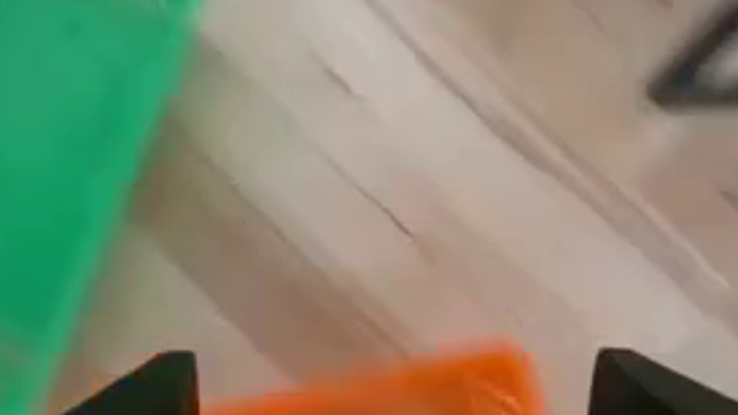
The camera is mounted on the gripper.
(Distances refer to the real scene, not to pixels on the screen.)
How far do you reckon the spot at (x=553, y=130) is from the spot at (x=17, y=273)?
The straight-line distance between the spot at (x=553, y=130) and the spot at (x=17, y=273) is 20.4 centimetres.

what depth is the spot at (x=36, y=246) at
The spot at (x=36, y=246) lies at roughly 31.6 centimetres from the camera.

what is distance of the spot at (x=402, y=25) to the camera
The distance from the camera to the spot at (x=402, y=25) is 31.8 centimetres.

